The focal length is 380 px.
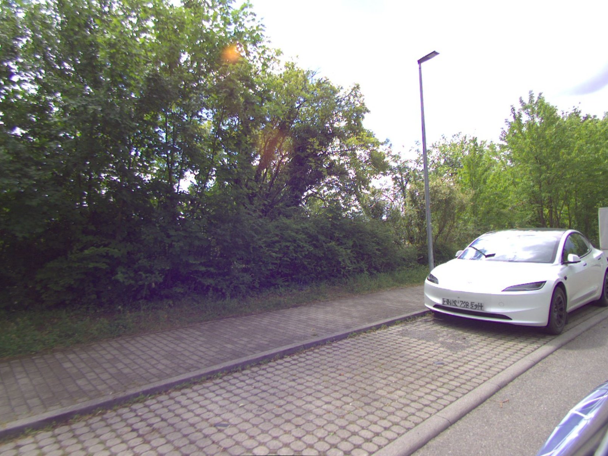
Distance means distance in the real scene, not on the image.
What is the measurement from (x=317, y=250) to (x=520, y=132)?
1758 centimetres

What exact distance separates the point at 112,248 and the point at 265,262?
2.94 m

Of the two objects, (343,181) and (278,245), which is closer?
(278,245)

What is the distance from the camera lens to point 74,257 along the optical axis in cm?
578

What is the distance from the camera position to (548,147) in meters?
21.1

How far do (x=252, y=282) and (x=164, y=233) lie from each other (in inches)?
92.2

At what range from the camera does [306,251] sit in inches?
325

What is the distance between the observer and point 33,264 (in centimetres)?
677

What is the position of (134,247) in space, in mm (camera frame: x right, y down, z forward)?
(-3170, 361, 6853)

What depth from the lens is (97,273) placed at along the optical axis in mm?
6182

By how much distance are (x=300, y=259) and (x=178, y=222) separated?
2.98 metres

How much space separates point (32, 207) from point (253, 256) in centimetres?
380

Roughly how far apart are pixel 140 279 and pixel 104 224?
115 cm

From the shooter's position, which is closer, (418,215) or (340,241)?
(340,241)

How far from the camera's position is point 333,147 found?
10478 millimetres

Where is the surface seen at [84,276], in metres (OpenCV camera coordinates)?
(-3.58, 0.76, 5.95)

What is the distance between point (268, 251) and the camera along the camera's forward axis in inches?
301

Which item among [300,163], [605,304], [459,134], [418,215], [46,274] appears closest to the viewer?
[46,274]

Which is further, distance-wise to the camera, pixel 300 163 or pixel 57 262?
pixel 300 163

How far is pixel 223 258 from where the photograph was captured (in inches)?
285

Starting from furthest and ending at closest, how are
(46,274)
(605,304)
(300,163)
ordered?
(300,163)
(605,304)
(46,274)

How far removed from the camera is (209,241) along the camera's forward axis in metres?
7.62

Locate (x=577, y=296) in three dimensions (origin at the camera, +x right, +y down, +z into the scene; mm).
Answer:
(4171, 1013, 6070)
